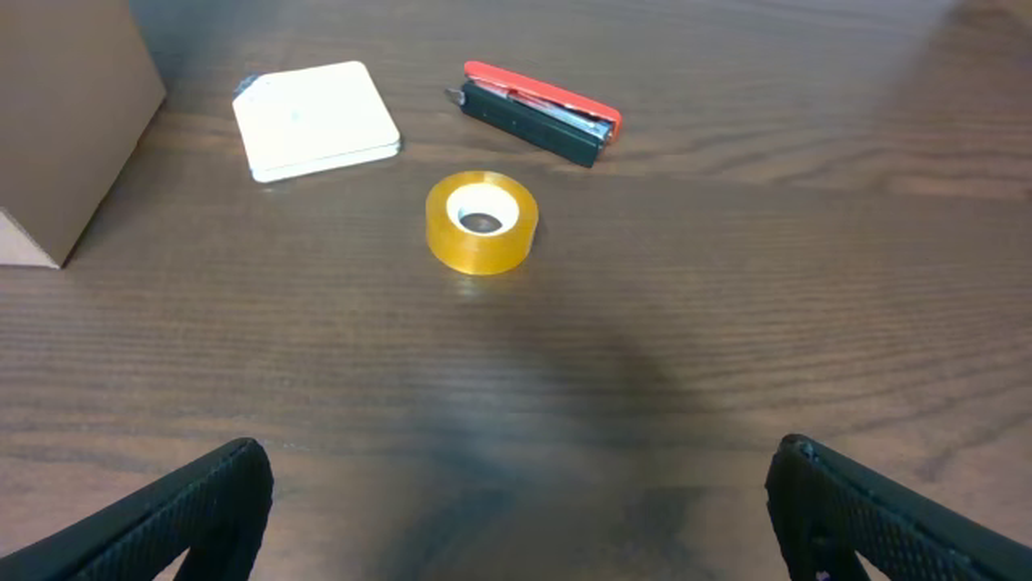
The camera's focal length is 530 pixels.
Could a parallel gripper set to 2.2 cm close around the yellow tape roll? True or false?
false
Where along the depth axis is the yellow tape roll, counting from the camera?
27.0 cm
